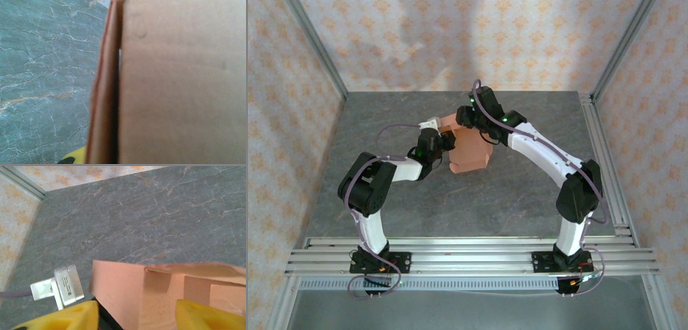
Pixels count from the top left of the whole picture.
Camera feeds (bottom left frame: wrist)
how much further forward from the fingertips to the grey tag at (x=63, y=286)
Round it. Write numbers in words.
Seven centimetres.
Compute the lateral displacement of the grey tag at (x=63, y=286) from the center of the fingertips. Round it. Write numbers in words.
Eight centimetres left.
